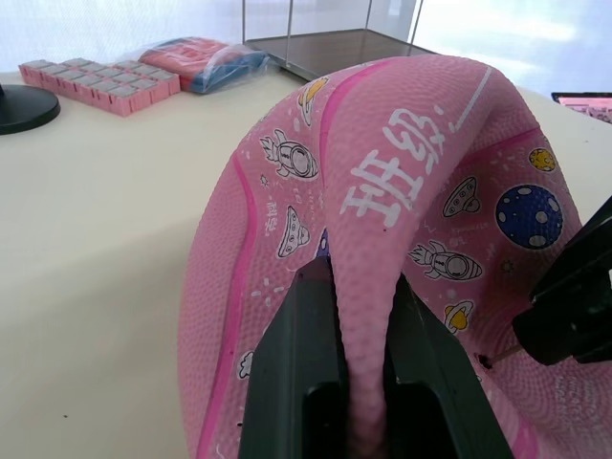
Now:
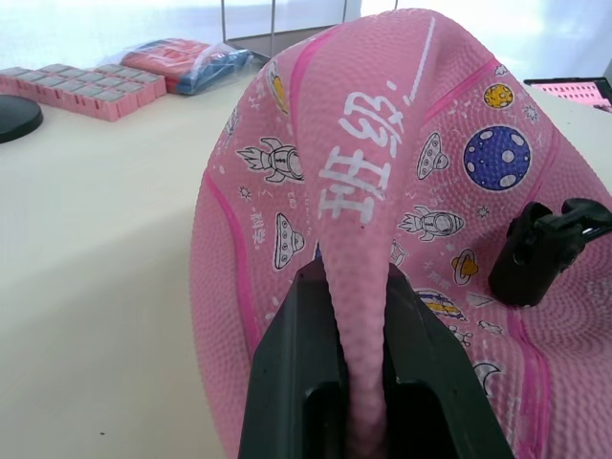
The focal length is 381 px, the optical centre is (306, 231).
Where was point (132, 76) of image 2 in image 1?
[148, 73]
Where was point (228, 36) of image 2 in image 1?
[246, 37]
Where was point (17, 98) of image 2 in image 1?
[39, 89]
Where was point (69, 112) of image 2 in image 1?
[85, 105]
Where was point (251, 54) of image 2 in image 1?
[266, 56]
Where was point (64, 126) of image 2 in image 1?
[79, 119]
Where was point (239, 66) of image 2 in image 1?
[254, 67]
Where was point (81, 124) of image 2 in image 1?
[95, 118]
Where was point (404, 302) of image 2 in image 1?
on the gripper
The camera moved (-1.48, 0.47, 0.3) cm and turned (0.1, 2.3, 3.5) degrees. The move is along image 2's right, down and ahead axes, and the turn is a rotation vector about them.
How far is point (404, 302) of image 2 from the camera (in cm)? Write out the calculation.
Match in image 1: it moves with the camera, so can't triangulate
Depth ≈ 6.8 cm
